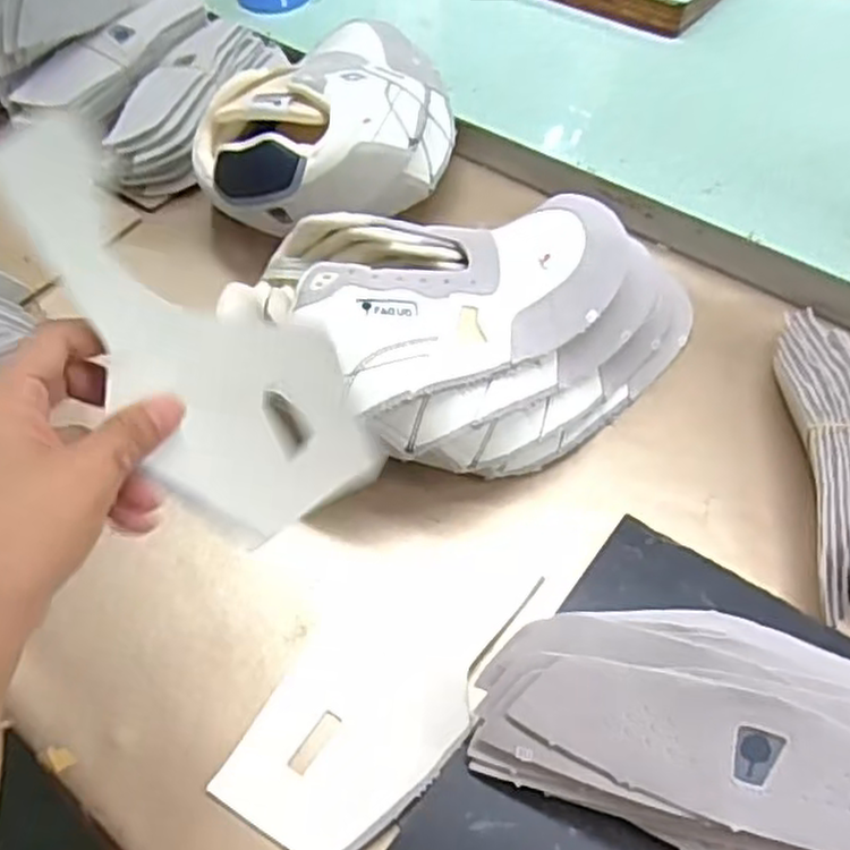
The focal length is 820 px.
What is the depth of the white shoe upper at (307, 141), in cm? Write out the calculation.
Edges: (192, 141), (455, 141)
Actual size ≈ 19.7 cm
Size in pixels = 455 - 192 = 263 px
Distance from the camera = focal length × actual size / size in pixels = 820 × 19.7 / 263 = 61.4 cm
